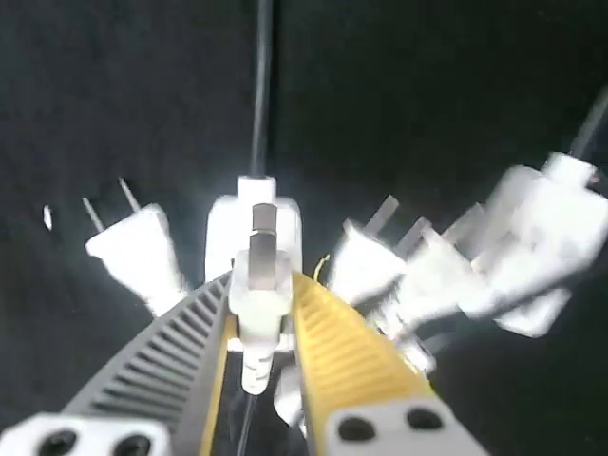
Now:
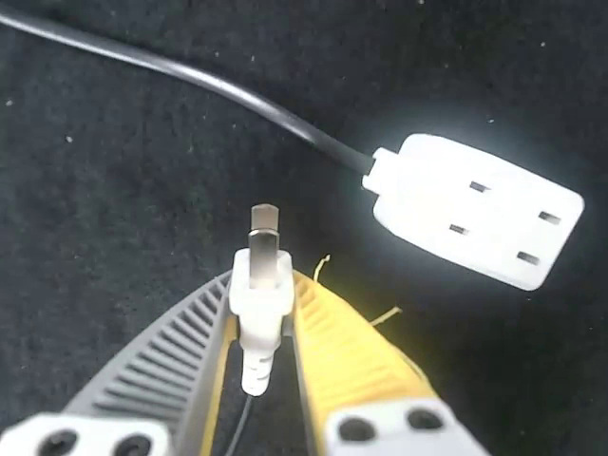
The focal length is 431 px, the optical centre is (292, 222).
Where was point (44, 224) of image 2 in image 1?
[577, 353]
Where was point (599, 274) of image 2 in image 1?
out of view
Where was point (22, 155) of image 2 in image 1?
[589, 301]
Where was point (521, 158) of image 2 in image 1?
out of view
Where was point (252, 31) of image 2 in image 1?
out of view
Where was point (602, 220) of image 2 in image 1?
out of view
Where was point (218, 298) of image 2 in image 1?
on the gripper
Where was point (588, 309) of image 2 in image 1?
out of view
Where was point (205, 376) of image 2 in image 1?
on the gripper
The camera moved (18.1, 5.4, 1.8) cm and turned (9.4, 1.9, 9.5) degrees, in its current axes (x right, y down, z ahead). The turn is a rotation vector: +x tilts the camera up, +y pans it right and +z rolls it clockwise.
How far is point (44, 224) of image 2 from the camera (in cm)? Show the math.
Same point in image 1: (577, 353)
Lens distortion: small
Without the rotation = (577, 353) rotated by (-9.4, -1.9, -9.5) degrees = (596, 380)
Parallax in x = 596 − 44 = 552 px
Pixels from centre = 596 − 292 = 304 px
Depth = (focal length × move right − pixels from centre × move ahead) / parallax = (431 × 18.1 − 304 × 1.8) / 552 = (7801.1 − 547.2) / 552 = 7253.9 / 552 = 13.1 cm
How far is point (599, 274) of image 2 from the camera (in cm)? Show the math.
Same point in image 1: out of view, so can't triangulate
Depth ≈ 14.5 cm
